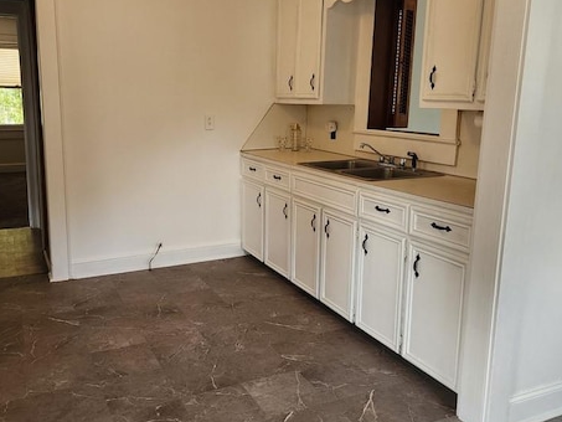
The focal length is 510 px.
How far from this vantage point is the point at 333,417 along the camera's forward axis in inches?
87.3

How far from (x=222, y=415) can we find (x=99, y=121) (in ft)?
7.51

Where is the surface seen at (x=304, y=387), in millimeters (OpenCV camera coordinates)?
(106, 827, 2432)

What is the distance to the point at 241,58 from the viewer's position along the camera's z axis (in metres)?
3.97

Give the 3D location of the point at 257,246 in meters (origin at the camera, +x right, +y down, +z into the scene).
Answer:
(-0.19, 0.28, 4.02)

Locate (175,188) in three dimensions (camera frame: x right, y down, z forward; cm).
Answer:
(-83, -18, 394)

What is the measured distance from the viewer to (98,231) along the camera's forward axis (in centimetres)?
370

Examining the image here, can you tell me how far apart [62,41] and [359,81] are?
6.81 feet

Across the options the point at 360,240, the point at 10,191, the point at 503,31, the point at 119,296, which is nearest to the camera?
the point at 503,31

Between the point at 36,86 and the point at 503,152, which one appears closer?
the point at 503,152

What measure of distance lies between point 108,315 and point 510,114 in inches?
96.6

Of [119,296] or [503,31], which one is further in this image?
[119,296]

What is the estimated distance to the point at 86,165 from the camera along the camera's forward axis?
357 centimetres

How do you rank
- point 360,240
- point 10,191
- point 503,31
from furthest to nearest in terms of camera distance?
point 10,191 > point 360,240 > point 503,31

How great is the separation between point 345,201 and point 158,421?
1508 millimetres

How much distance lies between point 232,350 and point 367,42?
2.25 m

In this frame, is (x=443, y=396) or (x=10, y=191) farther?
(x=10, y=191)

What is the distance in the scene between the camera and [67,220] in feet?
11.7

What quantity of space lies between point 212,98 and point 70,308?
1.86 meters

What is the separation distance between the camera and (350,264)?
2934 millimetres

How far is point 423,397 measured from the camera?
240 cm

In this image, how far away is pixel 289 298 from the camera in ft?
11.4

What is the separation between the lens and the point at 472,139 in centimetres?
289
